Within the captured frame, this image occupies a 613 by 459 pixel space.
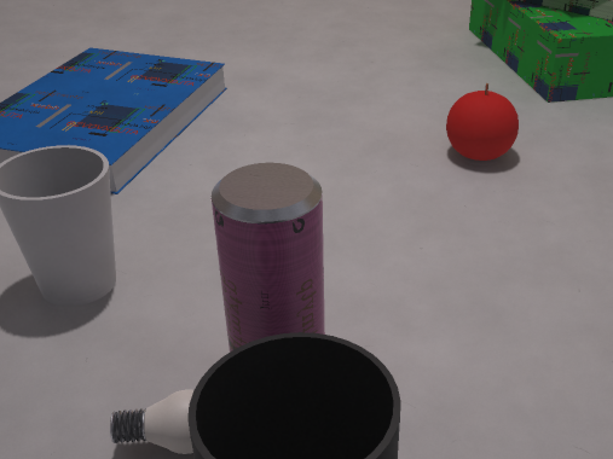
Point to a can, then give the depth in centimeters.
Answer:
[270, 251], 34.6 centimeters

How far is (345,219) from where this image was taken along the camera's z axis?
577 millimetres

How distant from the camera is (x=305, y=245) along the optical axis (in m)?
0.35

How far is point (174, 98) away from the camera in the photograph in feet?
2.32

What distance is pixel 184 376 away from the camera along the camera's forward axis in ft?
1.44

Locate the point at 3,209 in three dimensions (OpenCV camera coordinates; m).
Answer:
(-0.180, -0.012, 0.459)

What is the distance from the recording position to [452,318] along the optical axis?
0.47 meters

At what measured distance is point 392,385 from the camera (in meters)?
0.30

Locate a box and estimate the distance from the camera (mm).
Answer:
(576, 50), 728 mm

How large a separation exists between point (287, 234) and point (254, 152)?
340 mm

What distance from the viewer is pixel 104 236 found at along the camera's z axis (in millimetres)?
483

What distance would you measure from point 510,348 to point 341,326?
108 mm

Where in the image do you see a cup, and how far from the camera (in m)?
[61, 224], 0.454 m

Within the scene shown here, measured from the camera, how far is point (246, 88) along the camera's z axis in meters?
0.80

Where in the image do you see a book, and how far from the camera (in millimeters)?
(93, 112), 682 millimeters

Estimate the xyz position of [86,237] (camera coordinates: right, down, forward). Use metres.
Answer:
(-0.135, 0.005, 0.469)
